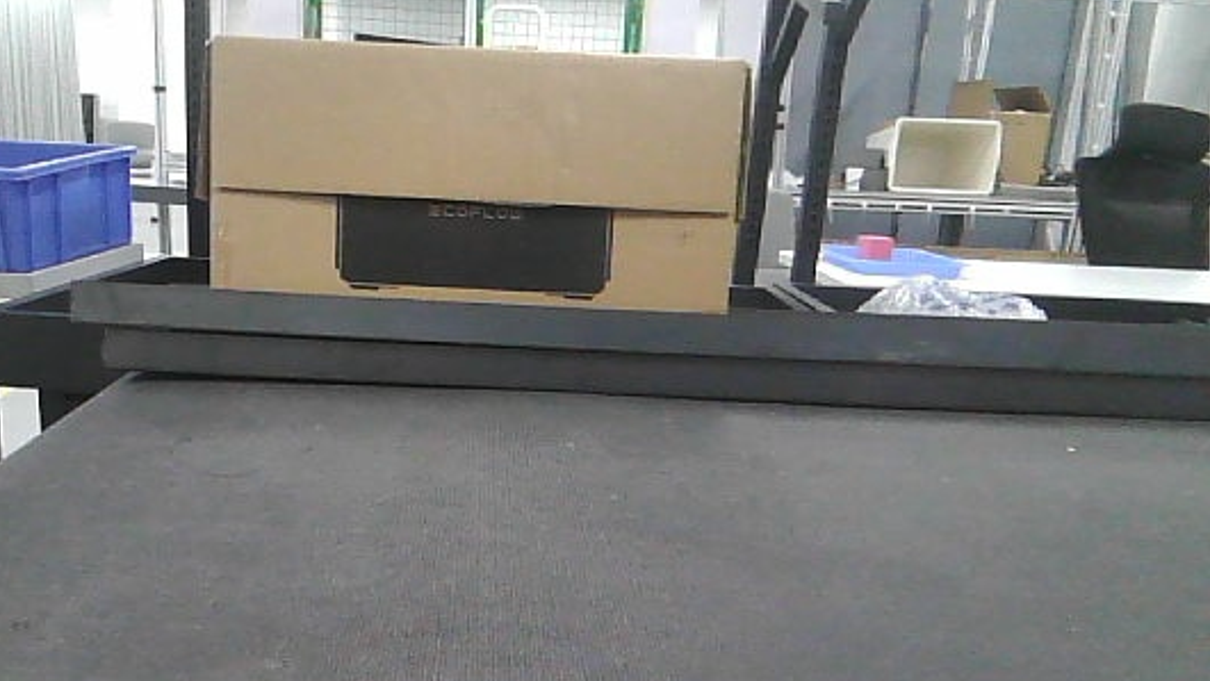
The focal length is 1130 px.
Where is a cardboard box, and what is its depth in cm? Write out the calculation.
Pixel: (434, 174)
Edges: (209, 162), (740, 187)
Apparent size = sqrt((740 - 209)**2 + (187 - 162)**2) = 532 px
Actual size ~ 44.6 cm
Distance = focal length * actual size / apparent size = 1130 * 44.6 / 532 = 94.7 cm
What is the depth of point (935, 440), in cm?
87.7
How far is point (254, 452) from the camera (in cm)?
78.5
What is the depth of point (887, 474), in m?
0.788
